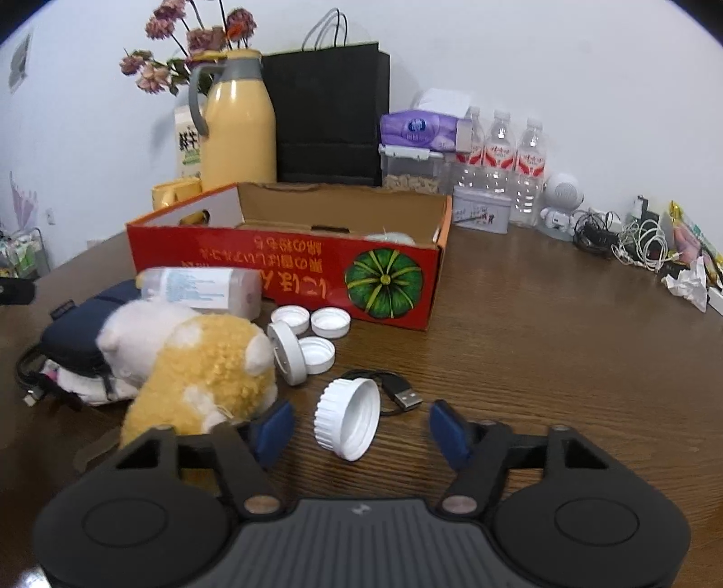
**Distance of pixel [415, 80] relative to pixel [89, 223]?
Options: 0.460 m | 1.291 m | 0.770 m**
1.291 m

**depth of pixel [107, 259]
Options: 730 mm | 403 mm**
403 mm

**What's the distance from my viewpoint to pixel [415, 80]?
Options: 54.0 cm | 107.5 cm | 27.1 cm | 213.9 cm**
54.0 cm

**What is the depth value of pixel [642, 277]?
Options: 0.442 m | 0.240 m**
0.442 m

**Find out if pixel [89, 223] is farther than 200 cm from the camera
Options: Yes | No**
No

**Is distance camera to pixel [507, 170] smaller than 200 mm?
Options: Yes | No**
No

